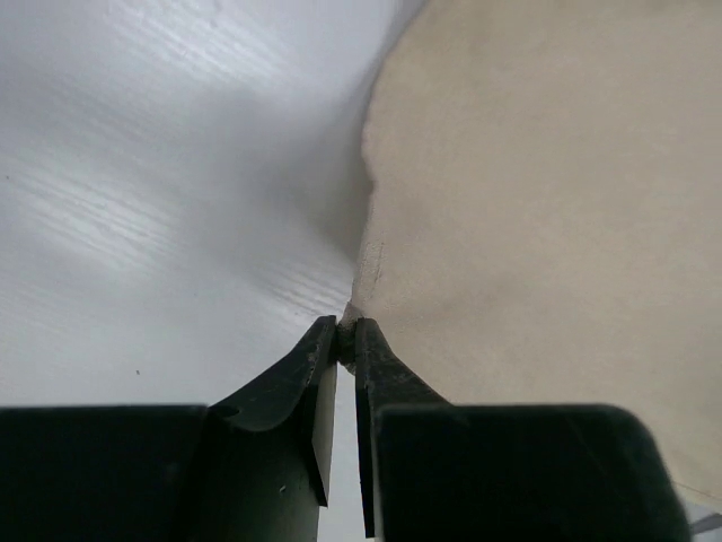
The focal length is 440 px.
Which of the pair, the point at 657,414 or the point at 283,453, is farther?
the point at 657,414

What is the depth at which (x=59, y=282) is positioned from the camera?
20.9cm

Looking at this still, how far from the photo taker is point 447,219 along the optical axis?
23.6cm

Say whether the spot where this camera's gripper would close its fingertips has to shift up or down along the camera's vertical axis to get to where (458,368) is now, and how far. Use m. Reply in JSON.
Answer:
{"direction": "down", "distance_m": 0.039}

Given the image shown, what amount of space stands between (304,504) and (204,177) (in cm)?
18.0

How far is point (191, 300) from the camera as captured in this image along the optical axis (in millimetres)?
229

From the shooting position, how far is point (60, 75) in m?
0.181

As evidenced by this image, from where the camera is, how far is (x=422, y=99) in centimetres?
21.4

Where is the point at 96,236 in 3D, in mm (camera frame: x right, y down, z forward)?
(-126, -19, 206)

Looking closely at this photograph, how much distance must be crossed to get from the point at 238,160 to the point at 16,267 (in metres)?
0.113

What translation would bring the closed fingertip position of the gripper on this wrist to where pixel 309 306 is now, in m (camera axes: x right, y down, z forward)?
(-0.025, 0.000, 0.100)

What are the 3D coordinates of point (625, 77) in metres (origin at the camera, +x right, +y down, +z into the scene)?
(0.124, -0.095, 0.207)

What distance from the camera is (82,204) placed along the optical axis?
200 millimetres

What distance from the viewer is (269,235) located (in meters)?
0.229

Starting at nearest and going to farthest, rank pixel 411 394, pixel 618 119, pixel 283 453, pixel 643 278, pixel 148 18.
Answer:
pixel 283 453 < pixel 411 394 < pixel 148 18 < pixel 618 119 < pixel 643 278

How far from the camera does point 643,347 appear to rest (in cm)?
26.7

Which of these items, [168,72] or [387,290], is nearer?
[168,72]

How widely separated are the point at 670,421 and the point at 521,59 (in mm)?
250

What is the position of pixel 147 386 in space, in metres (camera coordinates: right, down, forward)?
(-0.118, 0.060, 0.239)

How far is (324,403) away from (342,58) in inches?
6.78

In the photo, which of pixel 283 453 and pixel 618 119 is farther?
pixel 618 119

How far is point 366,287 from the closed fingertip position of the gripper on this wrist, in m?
0.100

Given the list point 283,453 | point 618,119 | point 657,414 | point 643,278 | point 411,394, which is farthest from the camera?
point 657,414

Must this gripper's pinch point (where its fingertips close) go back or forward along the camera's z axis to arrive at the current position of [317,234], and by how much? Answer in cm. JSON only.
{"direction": "forward", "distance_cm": 8.6}

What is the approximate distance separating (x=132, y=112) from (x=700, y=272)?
30.9 centimetres

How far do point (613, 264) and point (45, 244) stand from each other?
29.1 cm

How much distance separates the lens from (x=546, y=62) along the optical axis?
0.203 m
